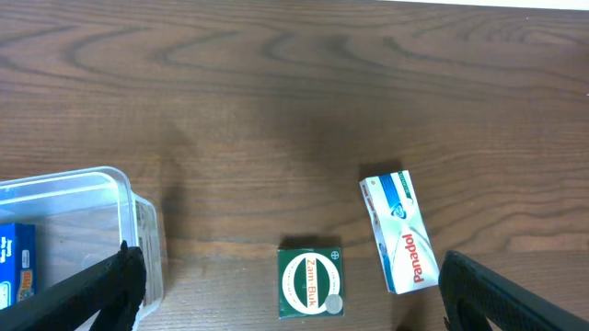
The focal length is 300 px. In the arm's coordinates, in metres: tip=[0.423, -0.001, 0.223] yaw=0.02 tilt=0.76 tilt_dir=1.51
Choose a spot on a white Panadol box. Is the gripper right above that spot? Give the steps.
White Panadol box: pixel (399, 233)
Where the gripper would land: (275, 267)
Error right in the picture ≈ 0.125 m
Error up in the picture ≈ 0.035 m
Picture right, in the arm's axes = (cos(yaw), sin(yaw)) = (cos(0.02), sin(0.02)) = (1.000, 0.020)
Picture up, in the arm's axes = (-sin(yaw), cos(yaw)) = (-0.020, 1.000)
Move = error right × picture right + error up × picture up = 0.125 × (1.000, 0.020) + 0.035 × (-0.020, 1.000) = (0.124, 0.038) m
New position = tip + move = (0.423, -0.001) + (0.124, 0.038) = (0.547, 0.037) m
Distance to move = √(0.124² + 0.038²) = 0.130 m
Lined up (within 0.02 m)? 0.130 ≥ 0.02, so no
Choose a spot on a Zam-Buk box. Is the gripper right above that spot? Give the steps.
Zam-Buk box: pixel (311, 282)
Where the gripper would land: (275, 267)
Error right in the picture ≈ 0.034 m
Error up in the picture ≈ -0.013 m
Picture right, in the arm's axes = (cos(yaw), sin(yaw)) = (cos(0.02), sin(0.02)) = (1.000, 0.020)
Picture up, in the arm's axes = (-sin(yaw), cos(yaw)) = (-0.020, 1.000)
Move = error right × picture right + error up × picture up = 0.034 × (1.000, 0.020) + (-0.013) × (-0.020, 1.000) = (0.034, -0.012) m
New position = tip + move = (0.423, -0.001) + (0.034, -0.012) = (0.457, -0.013) m
Distance to move = √(0.034² + (-0.012)²) = 0.036 m
Lined up (within 0.02 m)? 0.036 ≥ 0.02, so no
